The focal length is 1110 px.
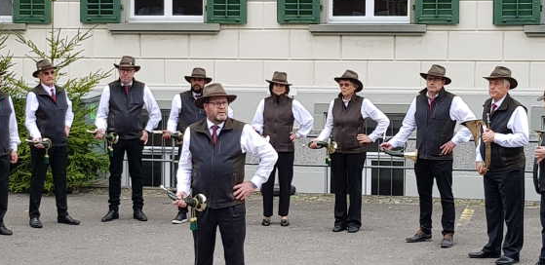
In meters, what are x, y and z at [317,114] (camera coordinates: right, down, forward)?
(0.63, -0.25, 15.64)

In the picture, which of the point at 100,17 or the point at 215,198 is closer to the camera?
the point at 215,198

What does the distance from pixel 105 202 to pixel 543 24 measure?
6.31 meters

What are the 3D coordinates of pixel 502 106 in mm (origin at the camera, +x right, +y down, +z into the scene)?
(2106, -236, 10146)

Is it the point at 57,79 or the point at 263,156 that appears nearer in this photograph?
the point at 263,156

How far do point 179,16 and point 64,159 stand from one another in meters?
4.31

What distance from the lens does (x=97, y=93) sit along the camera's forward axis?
635 inches

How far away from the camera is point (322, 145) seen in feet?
39.7

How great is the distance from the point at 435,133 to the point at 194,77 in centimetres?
300

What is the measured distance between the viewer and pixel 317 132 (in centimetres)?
1526

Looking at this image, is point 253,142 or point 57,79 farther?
point 57,79

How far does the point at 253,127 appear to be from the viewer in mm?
12363

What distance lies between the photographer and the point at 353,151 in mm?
12079

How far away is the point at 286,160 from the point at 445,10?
13.5 feet

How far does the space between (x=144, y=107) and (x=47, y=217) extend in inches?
68.1

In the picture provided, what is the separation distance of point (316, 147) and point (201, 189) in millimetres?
4039

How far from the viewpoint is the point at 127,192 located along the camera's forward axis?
15247 millimetres

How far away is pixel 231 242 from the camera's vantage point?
7.97m

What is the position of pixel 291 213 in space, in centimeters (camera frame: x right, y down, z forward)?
(22, 98, 1333)

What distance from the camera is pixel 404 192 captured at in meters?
15.1

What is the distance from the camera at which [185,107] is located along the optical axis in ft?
42.6
